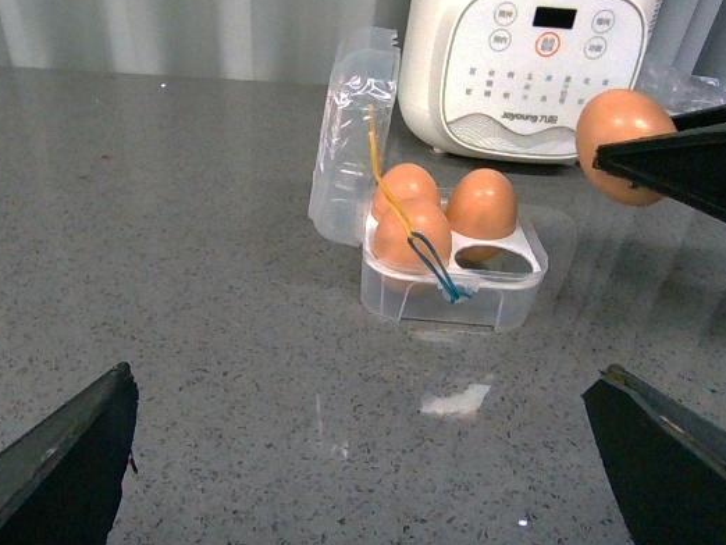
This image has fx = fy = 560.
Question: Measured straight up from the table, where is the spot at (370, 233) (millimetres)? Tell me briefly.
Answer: Its height is 44 millimeters.

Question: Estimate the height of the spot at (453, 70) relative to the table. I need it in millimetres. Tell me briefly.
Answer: Its height is 87 millimeters.

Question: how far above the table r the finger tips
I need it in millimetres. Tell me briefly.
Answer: The tips are 114 millimeters up.

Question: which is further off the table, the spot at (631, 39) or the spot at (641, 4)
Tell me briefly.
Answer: It's the spot at (641, 4).

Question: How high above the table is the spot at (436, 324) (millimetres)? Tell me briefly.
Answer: It's 0 millimeters up.

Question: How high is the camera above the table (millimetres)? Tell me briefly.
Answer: It's 186 millimeters up.

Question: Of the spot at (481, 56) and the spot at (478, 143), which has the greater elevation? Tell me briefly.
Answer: It's the spot at (481, 56).

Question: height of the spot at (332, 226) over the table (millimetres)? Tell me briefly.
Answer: It's 52 millimeters up.

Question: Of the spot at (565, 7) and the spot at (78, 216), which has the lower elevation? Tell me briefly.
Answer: It's the spot at (78, 216).

